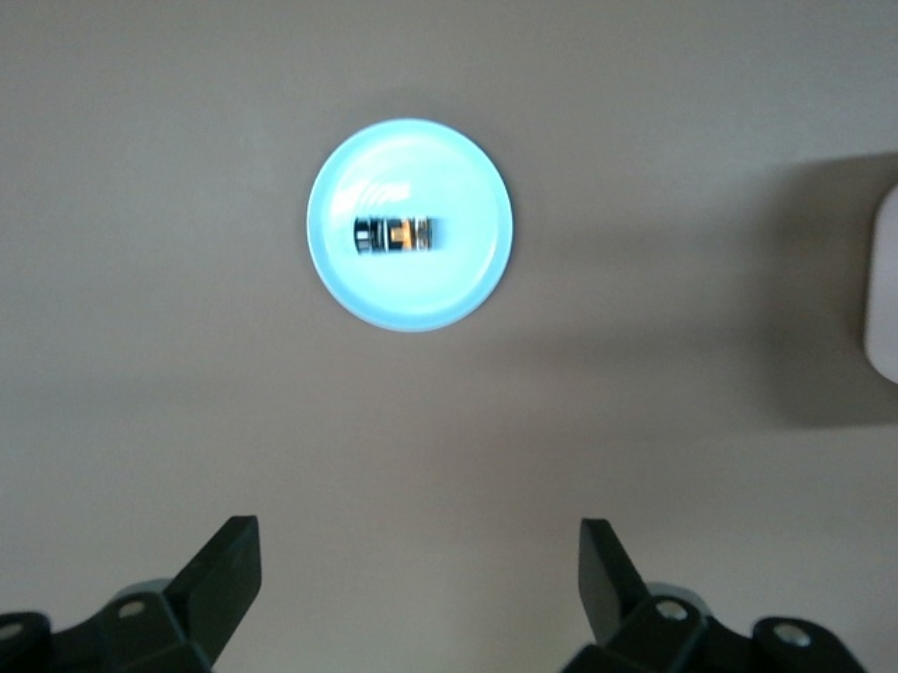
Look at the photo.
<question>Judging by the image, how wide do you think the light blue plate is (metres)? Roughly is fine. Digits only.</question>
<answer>0.19</answer>
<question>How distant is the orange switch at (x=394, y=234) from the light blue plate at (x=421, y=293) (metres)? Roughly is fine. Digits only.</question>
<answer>0.06</answer>
